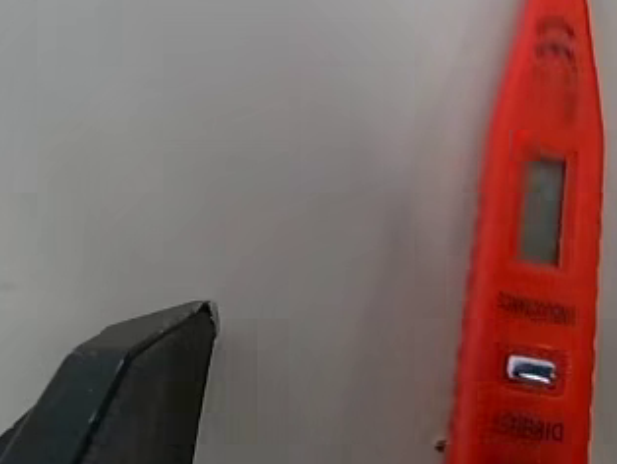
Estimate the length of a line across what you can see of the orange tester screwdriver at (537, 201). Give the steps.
Actual size ≈ 1.6 cm
Endpoints: (480, 195), (601, 209)
Apparent size = √((601 − 480)² + (209 − 195)²) = 122 px
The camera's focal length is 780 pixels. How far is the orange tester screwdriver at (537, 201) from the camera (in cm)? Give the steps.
Depth = focal length × actual size ÷ apparent size = 780 × 1.6 ÷ 122 = 10.2 cm
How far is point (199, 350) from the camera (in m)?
0.096
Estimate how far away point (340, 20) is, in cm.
11.9
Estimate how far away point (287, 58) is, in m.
0.116
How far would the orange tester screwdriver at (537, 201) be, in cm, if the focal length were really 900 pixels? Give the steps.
Depth = focal length × actual size ÷ apparent size = 900 × 1.6 ÷ 122 = 11.8 cm
